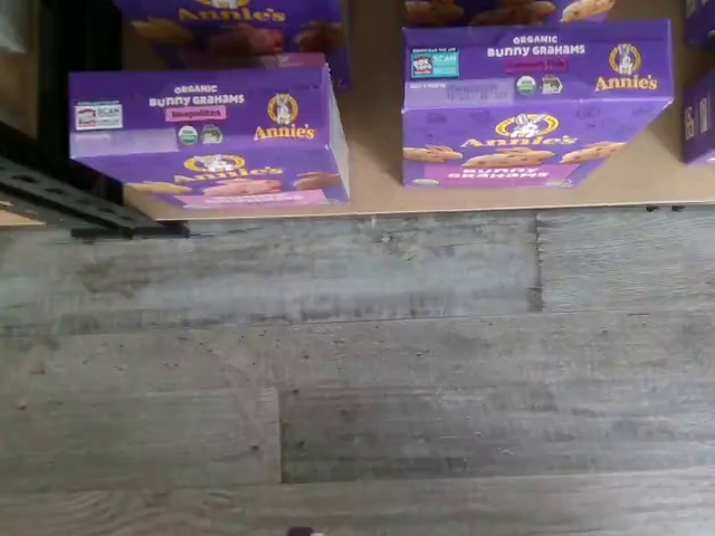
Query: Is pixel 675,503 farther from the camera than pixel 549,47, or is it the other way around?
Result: pixel 675,503
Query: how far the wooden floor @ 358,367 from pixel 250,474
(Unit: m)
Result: 0.135 meters
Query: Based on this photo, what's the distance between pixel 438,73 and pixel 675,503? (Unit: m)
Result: 0.443 meters
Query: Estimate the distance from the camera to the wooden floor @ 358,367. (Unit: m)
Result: 0.609 meters
